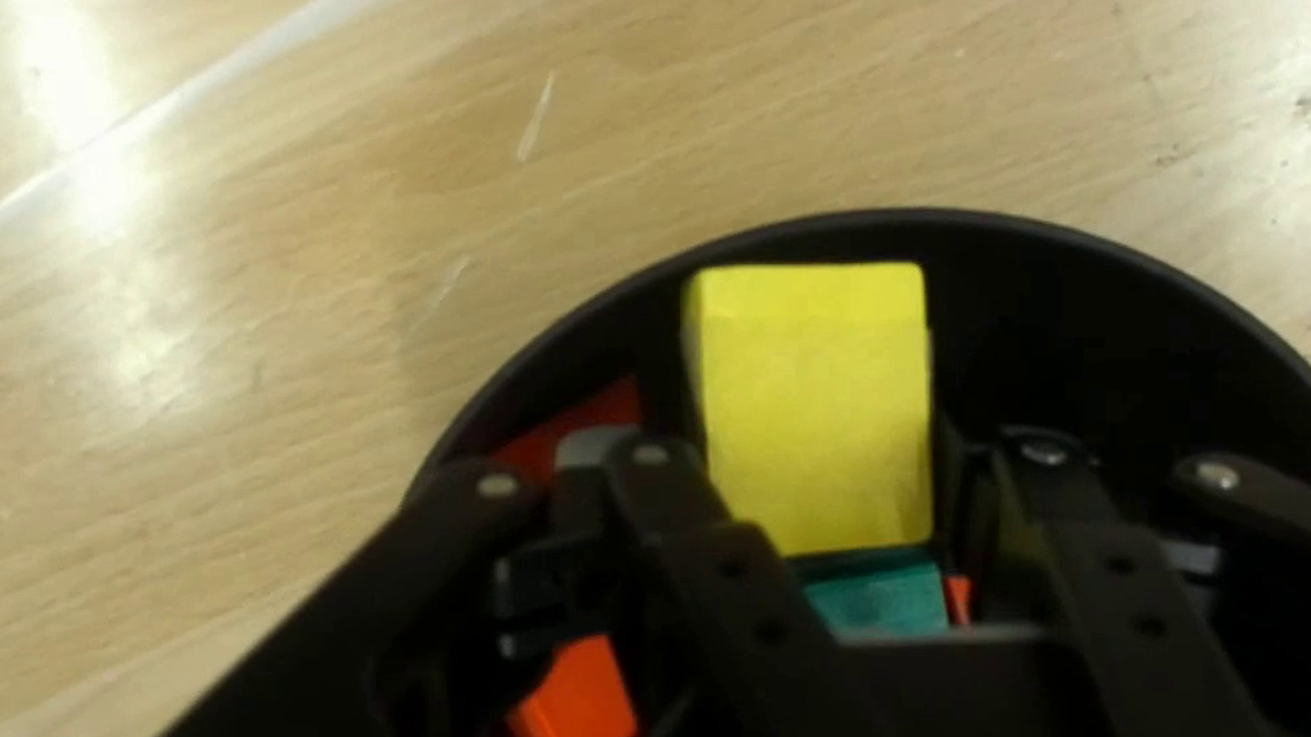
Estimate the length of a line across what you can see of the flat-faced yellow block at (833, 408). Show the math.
True size ~ 3.6 cm
Edges: (698, 414), (931, 405)
Size in pixels = sqrt((931 - 698)**2 + (414 - 405)**2) = 233 px
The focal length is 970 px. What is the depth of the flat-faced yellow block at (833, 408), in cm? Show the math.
Distance from the camera = focal length * true size / size in pixels = 970 * 3.6 / 233 = 15.0 cm
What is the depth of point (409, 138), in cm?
20.3
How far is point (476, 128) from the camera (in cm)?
20.2
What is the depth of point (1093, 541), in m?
0.100
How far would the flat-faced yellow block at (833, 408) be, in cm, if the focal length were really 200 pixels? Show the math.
Distance from the camera = focal length * true size / size in pixels = 200 * 3.6 / 233 = 3.1 cm
